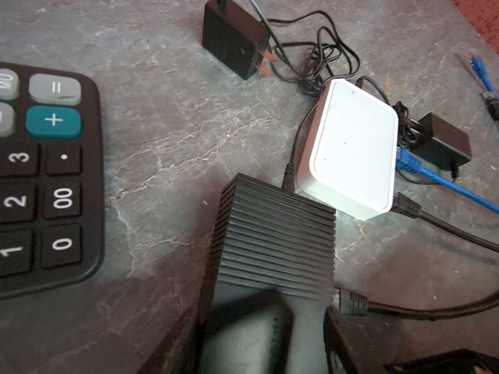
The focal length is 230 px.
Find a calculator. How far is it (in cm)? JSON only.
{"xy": [23, 155], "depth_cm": 11.1}
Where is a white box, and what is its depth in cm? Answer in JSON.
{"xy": [346, 169], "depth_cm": 16.7}
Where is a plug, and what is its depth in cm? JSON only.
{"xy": [234, 34], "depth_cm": 17.6}
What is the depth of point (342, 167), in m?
0.166
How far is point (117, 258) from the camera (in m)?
0.123
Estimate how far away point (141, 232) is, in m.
0.131
